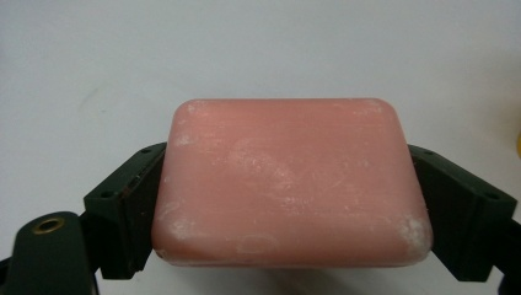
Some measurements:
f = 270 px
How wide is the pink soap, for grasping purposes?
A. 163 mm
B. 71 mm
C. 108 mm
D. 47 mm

D

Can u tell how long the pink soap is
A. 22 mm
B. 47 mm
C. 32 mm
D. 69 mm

D

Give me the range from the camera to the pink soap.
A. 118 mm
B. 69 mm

B

